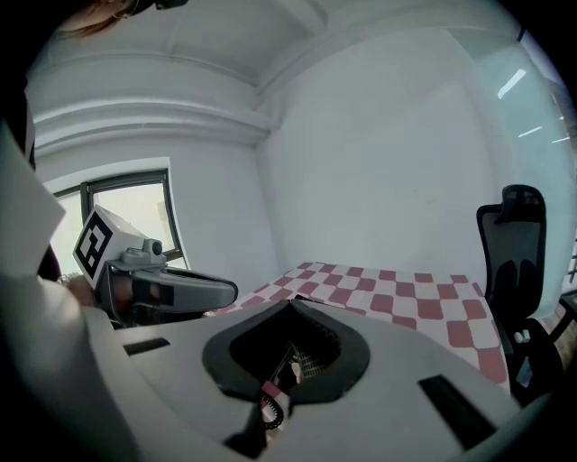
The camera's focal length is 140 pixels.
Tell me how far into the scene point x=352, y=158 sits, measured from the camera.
approx. 37.2 inches
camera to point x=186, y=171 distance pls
approx. 40.2 inches
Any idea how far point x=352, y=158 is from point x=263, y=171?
approx. 41.8 inches
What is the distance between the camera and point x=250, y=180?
approx. 61.6 inches
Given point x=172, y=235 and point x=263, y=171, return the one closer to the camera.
point x=172, y=235
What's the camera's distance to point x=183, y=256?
approx. 46.4 inches
